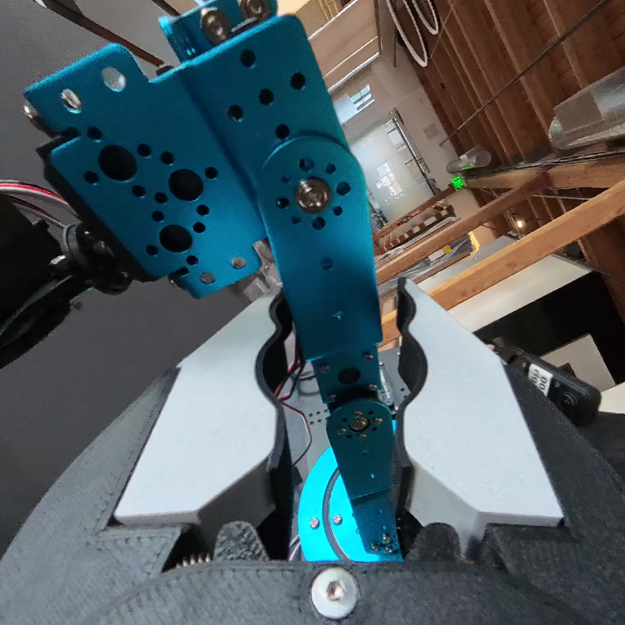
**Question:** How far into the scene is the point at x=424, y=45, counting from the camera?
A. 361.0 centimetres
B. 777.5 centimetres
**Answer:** A.

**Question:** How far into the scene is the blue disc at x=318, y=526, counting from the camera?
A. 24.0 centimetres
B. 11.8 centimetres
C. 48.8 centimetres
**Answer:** A.

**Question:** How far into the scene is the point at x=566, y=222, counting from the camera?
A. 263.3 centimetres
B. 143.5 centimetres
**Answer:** A.

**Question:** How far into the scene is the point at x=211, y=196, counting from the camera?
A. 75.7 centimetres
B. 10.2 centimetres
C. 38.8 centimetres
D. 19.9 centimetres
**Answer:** B.

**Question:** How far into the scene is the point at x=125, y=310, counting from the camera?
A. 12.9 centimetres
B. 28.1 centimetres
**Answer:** B.

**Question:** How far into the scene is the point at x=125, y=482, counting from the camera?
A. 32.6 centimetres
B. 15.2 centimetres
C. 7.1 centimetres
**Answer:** C.

